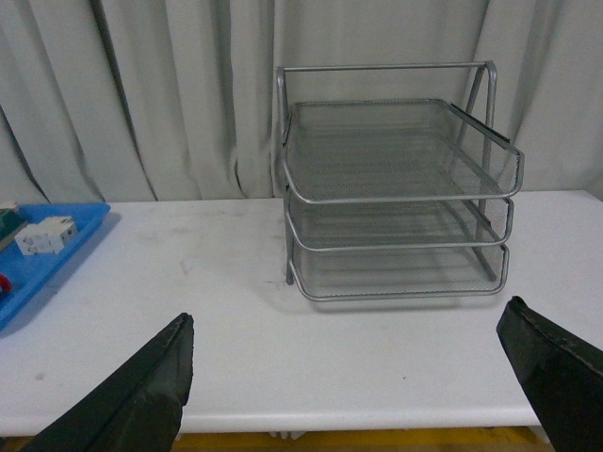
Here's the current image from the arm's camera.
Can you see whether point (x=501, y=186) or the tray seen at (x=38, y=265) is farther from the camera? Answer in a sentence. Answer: Of the pair point (x=501, y=186) and the tray seen at (x=38, y=265), the one farther out is the tray seen at (x=38, y=265).
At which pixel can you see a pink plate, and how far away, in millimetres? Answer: I'd need a view that shows the pink plate, and this one doesn't.
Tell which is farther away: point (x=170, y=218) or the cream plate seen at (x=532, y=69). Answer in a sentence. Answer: I don't see any cream plate in this image.
